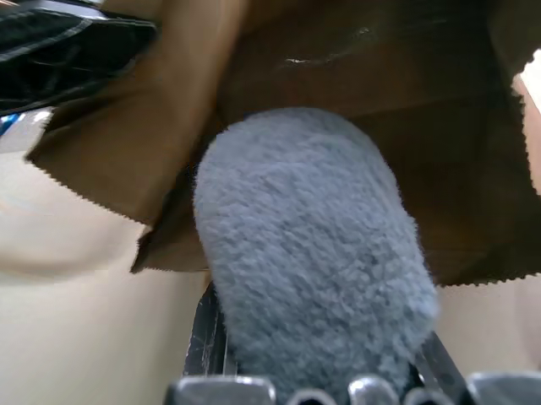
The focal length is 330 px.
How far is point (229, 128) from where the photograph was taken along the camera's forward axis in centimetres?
7.3

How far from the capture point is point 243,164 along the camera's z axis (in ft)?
0.207

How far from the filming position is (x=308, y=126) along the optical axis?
6.6cm

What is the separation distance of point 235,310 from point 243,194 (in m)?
0.020

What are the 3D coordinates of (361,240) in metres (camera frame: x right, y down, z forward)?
(0.016, 0.006, 0.056)

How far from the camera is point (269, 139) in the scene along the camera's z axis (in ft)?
0.212

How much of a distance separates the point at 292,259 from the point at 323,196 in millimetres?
12

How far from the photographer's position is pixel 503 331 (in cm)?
13.3

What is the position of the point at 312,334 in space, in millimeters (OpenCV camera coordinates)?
(8, 21, 54)

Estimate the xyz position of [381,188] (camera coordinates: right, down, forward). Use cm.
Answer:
(2.1, -0.3, 6.1)

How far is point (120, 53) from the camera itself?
11.3cm

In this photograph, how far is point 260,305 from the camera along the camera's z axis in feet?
0.182

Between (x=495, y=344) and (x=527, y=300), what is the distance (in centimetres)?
2.2

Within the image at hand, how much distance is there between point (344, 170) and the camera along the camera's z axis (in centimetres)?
6.0

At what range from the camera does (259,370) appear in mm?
53

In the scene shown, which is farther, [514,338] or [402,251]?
[514,338]

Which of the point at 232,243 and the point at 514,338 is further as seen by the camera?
the point at 514,338

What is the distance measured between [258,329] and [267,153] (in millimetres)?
31

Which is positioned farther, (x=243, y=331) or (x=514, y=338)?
(x=514, y=338)

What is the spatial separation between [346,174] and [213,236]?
0.087 feet

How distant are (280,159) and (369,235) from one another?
0.021 metres
